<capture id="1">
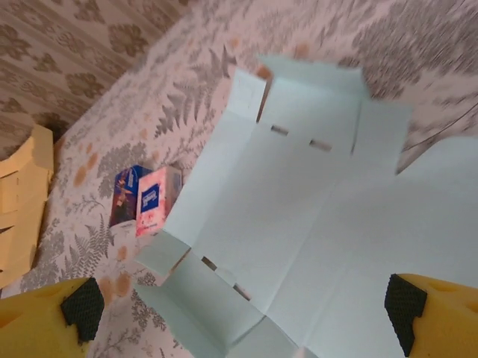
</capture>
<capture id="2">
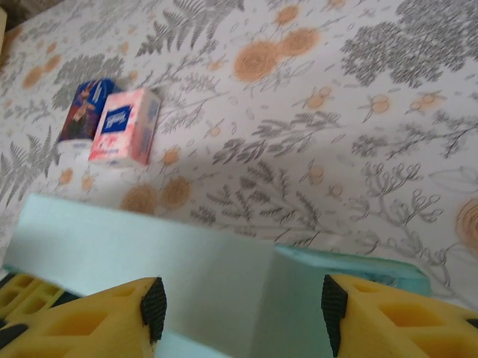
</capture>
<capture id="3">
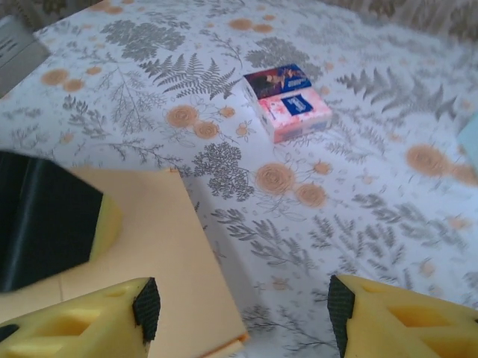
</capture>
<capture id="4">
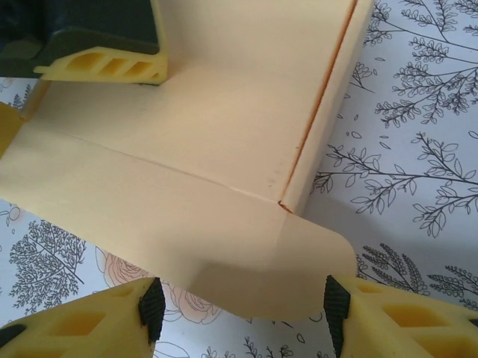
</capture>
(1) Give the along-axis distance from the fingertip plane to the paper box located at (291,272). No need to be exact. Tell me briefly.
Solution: Looks like 11 millimetres.
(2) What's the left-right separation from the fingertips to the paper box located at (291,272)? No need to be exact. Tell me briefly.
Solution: 17 millimetres right, approximately.
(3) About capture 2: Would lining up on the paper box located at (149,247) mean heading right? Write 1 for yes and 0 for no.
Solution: 0
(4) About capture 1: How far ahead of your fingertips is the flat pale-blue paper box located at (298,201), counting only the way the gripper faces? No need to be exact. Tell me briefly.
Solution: Roughly 149 millimetres.
